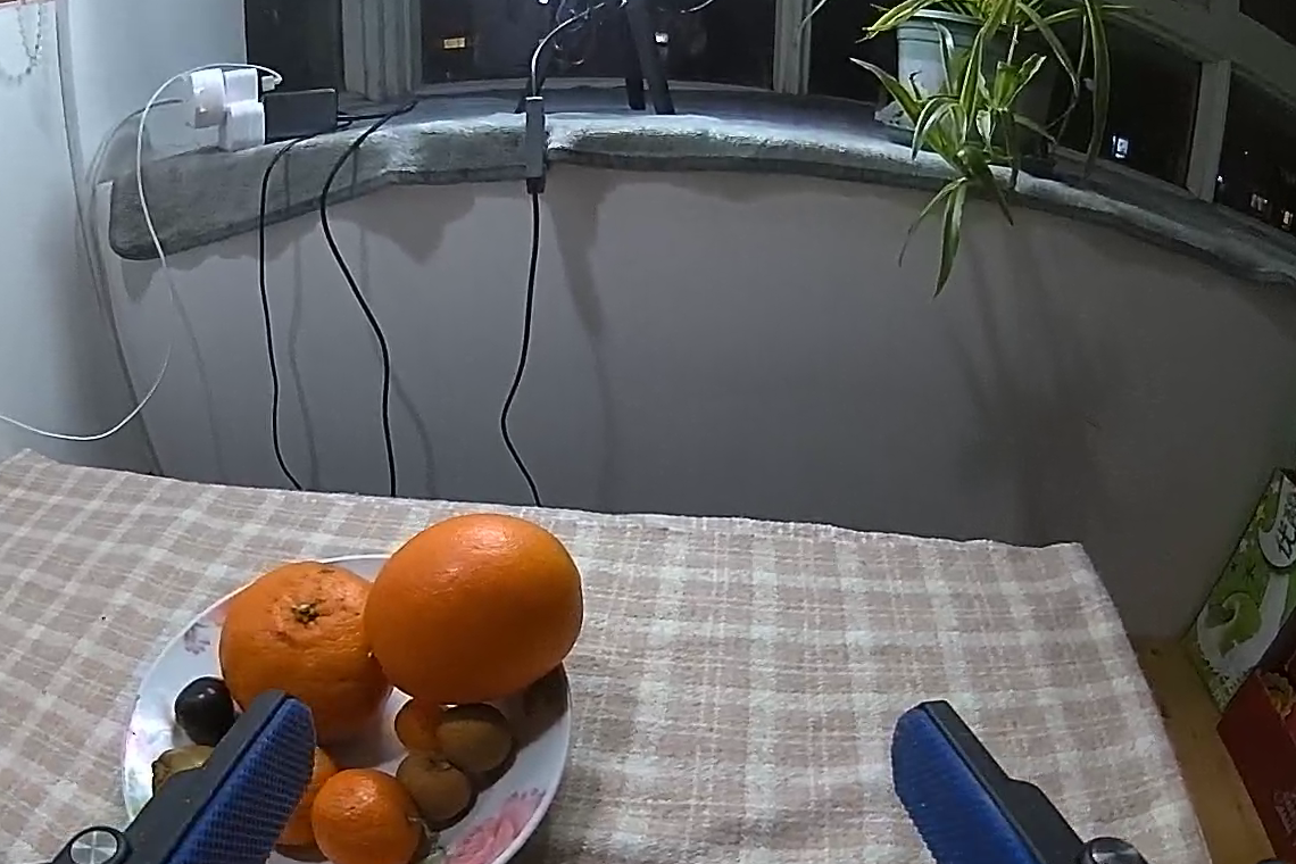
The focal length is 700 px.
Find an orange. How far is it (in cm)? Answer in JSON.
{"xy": [475, 608], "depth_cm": 21.7}
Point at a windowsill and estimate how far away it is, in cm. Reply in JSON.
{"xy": [463, 136], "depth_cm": 43.3}
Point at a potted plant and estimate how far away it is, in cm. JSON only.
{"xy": [1031, 8], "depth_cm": 33.1}
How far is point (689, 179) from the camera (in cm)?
43.5
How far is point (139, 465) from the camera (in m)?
0.635
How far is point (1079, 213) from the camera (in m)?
0.386
